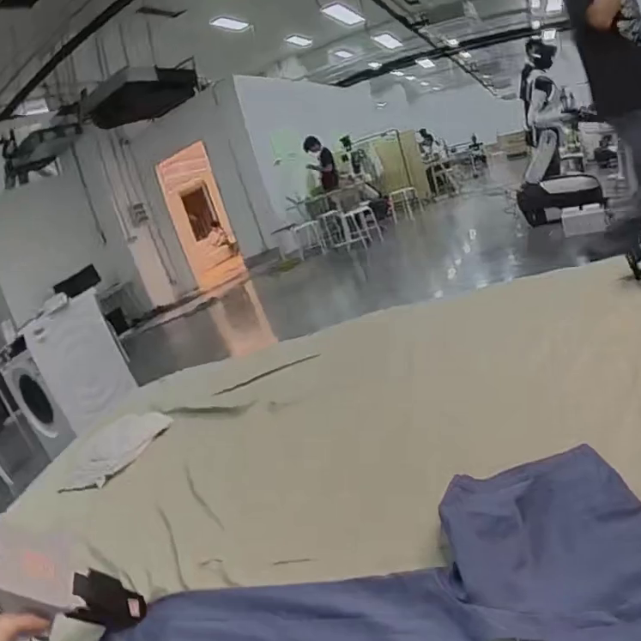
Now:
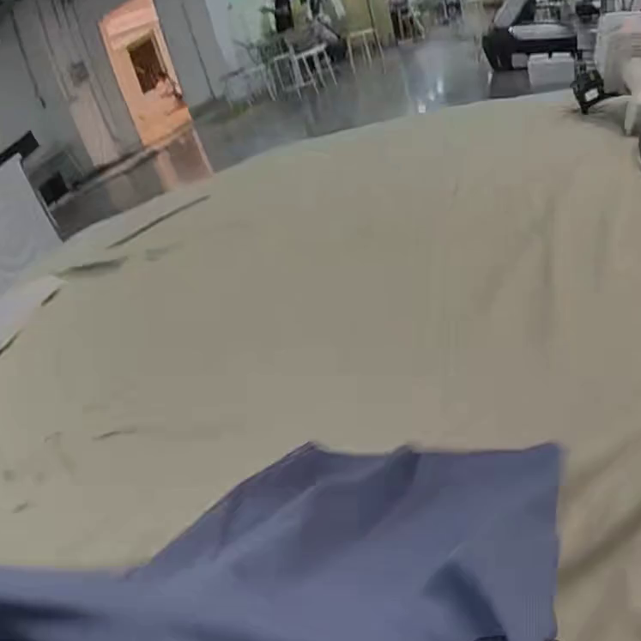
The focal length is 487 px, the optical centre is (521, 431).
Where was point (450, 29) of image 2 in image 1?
[479, 182]
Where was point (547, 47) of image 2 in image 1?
[577, 200]
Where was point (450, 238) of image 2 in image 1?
[557, 404]
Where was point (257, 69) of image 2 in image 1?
[307, 224]
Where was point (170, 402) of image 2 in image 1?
[334, 537]
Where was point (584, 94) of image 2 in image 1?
[637, 263]
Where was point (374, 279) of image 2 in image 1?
[502, 439]
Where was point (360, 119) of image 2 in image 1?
[410, 276]
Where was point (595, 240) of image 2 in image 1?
out of view
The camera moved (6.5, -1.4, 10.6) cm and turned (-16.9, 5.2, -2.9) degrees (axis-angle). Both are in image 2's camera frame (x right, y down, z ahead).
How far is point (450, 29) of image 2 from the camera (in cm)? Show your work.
Same point in image 1: (479, 182)
Lens distortion: too large to triangulate
Estimated depth ≈ 504.9 cm
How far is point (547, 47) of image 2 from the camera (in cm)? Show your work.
Same point in image 1: (577, 200)
Lens distortion: too large to triangulate
Estimated depth ≈ 286.0 cm
